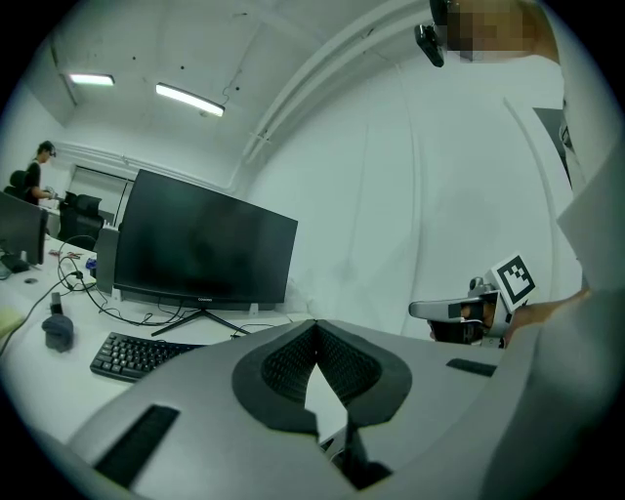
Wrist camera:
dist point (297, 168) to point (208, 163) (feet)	7.0
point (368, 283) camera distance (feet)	1.9
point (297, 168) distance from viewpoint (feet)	4.8
